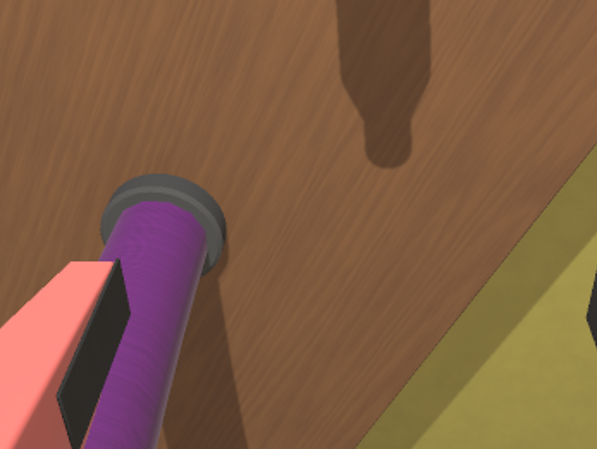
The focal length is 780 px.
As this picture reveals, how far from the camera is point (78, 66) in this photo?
1.735 feet

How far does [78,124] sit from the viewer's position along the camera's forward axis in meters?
0.56

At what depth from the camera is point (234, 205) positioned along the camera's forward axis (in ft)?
1.91

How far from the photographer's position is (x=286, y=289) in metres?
0.63

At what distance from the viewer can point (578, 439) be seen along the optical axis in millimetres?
1755

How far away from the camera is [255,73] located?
1.703ft

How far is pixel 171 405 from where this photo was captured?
71.9 cm

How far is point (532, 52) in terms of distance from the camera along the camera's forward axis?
49.2cm

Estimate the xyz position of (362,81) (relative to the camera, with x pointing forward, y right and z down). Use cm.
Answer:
(51.5, 4.3, -9.5)

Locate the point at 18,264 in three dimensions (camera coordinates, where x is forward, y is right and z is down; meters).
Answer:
(0.635, -0.220, 0.031)

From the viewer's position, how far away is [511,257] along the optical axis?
147.0 centimetres
